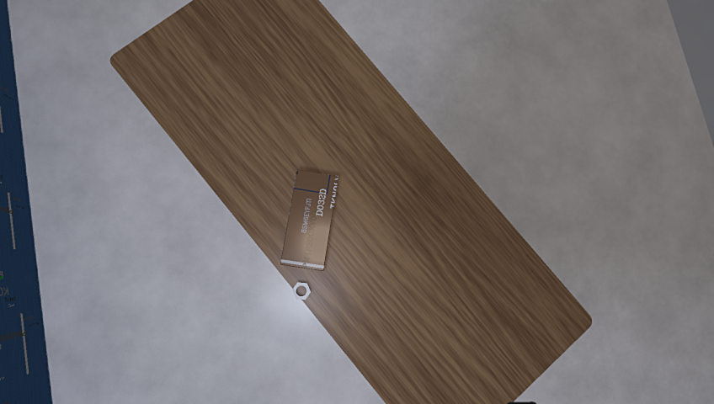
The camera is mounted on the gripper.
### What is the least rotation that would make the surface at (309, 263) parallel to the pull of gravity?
90 degrees

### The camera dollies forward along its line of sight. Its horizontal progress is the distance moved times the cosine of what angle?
81 degrees

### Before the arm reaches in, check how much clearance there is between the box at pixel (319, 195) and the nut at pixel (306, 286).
0.7 in

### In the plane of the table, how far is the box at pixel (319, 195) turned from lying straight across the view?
81 degrees

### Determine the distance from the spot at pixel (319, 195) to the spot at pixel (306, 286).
4.2 in

